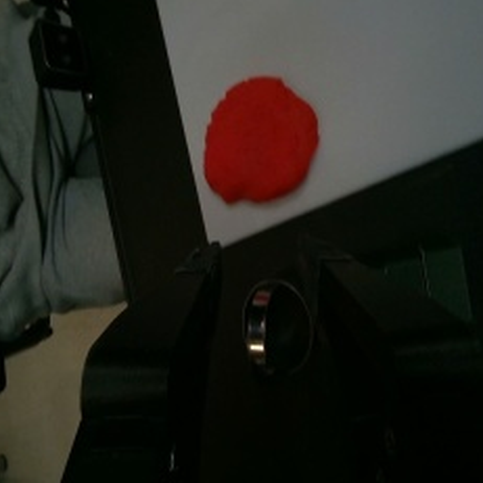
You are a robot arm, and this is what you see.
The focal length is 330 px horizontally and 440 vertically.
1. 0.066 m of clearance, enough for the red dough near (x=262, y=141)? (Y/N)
N.
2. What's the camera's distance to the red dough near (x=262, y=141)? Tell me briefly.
About 0.262 m.
